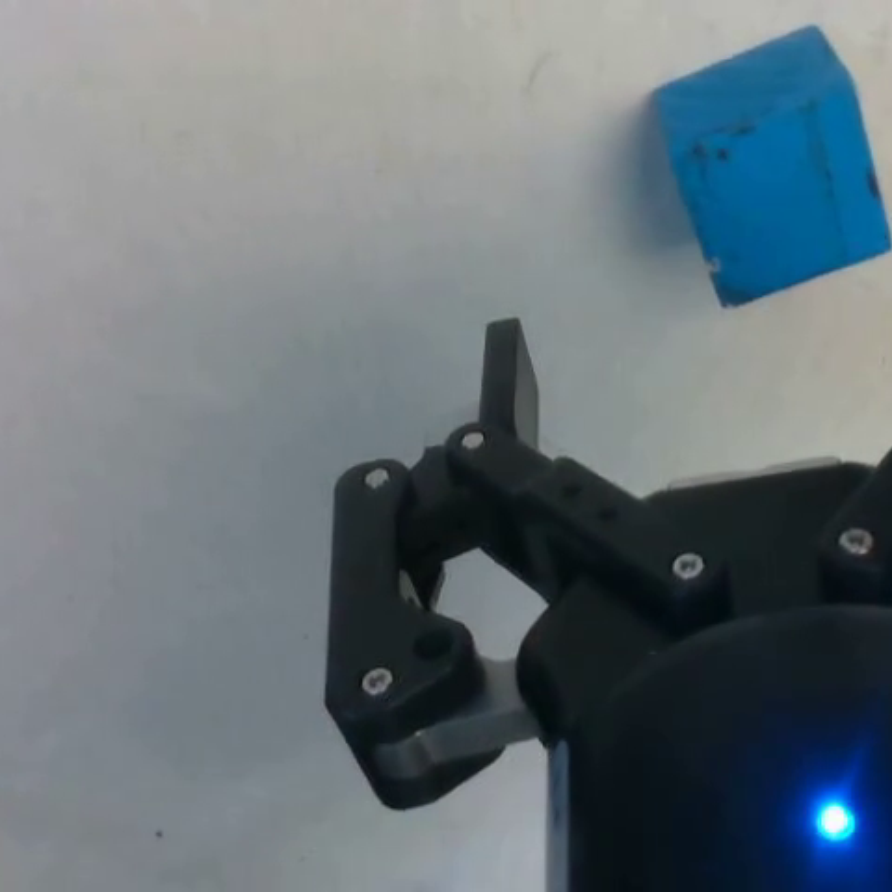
Measure the width of the blue cube from the image.
Approximately 4.8 centimetres.
